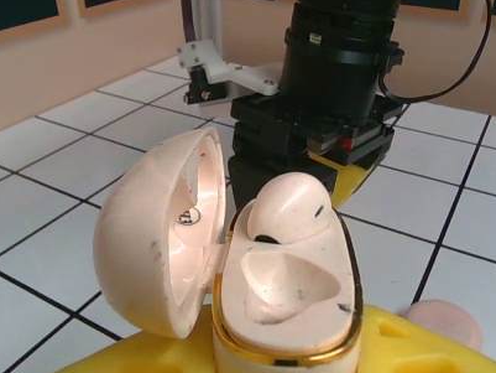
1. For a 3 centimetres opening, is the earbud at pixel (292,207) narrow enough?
Yep.
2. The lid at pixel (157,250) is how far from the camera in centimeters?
Approximately 6.2 centimetres.
